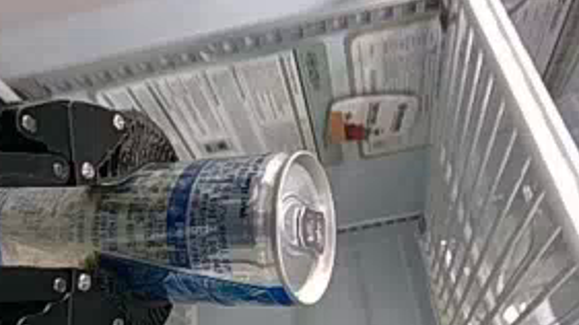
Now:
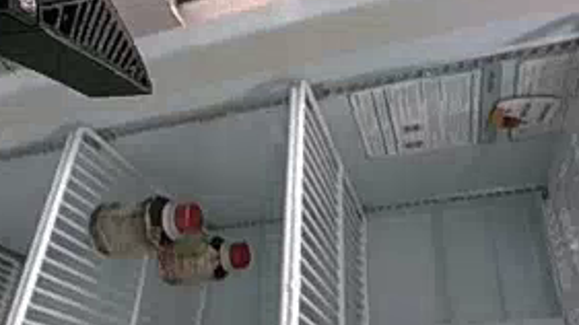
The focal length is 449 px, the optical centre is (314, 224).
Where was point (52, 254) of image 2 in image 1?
out of view
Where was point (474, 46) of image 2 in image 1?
[269, 8]
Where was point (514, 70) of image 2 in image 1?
[343, 53]
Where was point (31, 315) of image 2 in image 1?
out of view
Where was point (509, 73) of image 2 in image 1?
[338, 56]
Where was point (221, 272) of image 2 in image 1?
out of view
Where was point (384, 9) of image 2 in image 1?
out of view
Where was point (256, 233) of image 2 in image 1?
hidden
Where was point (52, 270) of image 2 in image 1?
out of view
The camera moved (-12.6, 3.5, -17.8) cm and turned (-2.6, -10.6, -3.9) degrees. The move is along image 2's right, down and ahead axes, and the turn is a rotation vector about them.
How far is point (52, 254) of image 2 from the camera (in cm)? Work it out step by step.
In image 1: out of view, so can't triangulate
Estimated depth ≈ 50.7 cm
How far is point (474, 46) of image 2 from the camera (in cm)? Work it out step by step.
In image 1: (269, 8)
Lens distortion: small
With the camera's turn undone = (269, 8) rotated by (2.6, 10.6, 3.9) degrees = (368, -18)
Disparity in x = 368 − 474 = -106 px
Pixels from centre = 368 − 314 = 54 px
Depth = (focal length × move right − pixels from centre × move ahead) ÷ disparity = (449 × (-12.6) − 54 × (-17.8)) ÷ (-106) = (-5657.4 − (-961.2)) ÷ (-106) = -4696.2 ÷ (-106) = 44.3 cm
